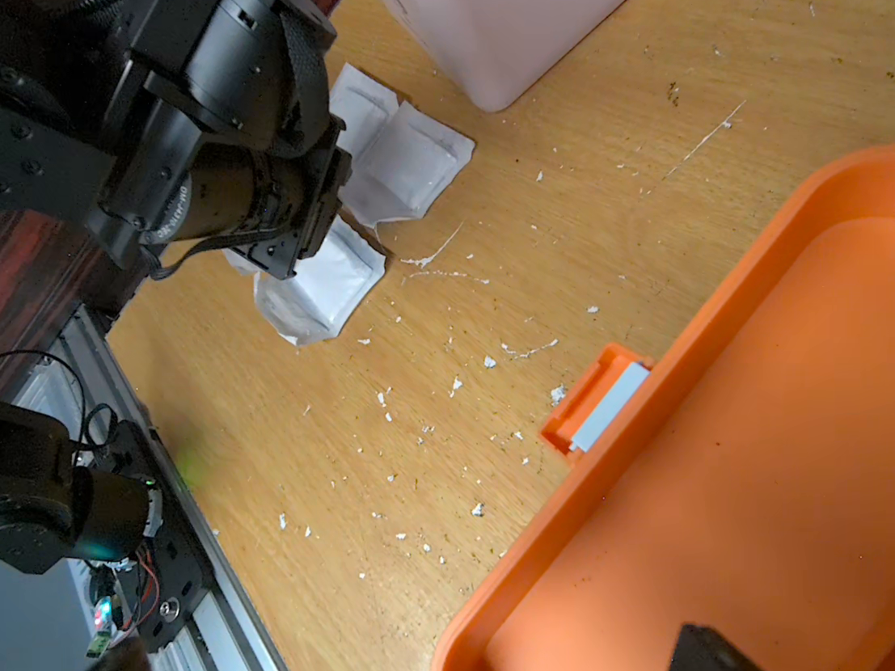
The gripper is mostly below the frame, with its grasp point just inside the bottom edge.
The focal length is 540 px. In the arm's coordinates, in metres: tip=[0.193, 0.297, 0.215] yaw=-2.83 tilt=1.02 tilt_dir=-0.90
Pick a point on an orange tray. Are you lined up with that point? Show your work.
Orange tray: pixel (838, 417)
Spot straight below the gripper: (567, 655)
Error right in the image ≈ 0.089 m
Error up in the image ≈ 0.061 m
Image right, in the arm's axes = (cos(yaw), sin(yaw)) = (cos(-2.83), sin(-2.83)) = (-0.952, -0.307)
Image up, in the arm's axes = (-sin(yaw), cos(yaw)) = (0.307, -0.952)
Move = error right * image right + error up * image up = 0.089 * (-0.952, -0.307) + 0.061 * (0.307, -0.952) = (-0.066, -0.085) m
New position = tip + move = (0.193, 0.297) + (-0.066, -0.085) = (0.127, 0.212) m
Distance to move = sqrt((-0.066)^2 + (-0.085)^2) = 0.108 m
Lined up (within 0.02 m)? 0.108 >= 0.02, so no
